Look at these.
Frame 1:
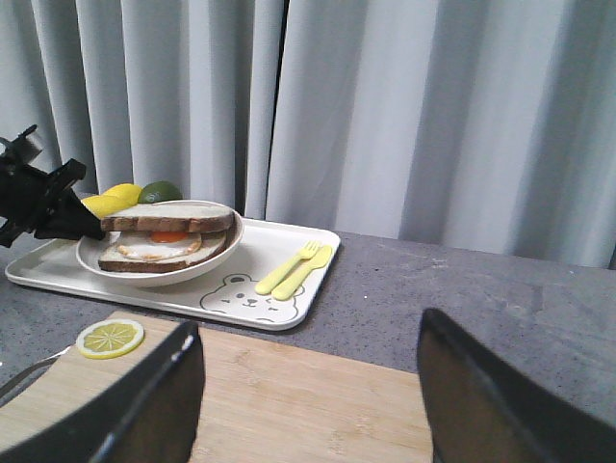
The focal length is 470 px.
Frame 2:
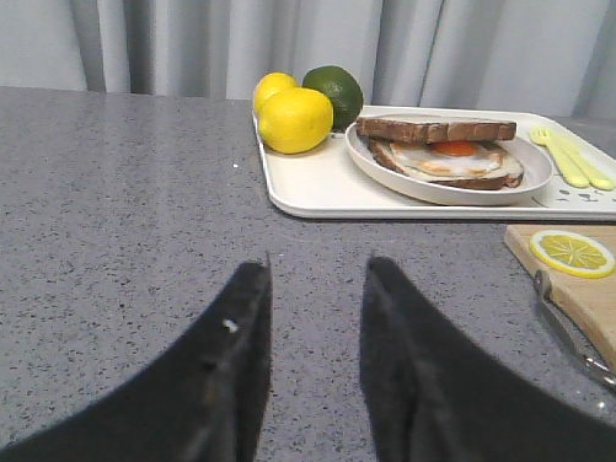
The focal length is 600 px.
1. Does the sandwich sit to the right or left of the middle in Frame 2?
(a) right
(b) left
a
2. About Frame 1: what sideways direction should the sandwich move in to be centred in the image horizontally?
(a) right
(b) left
a
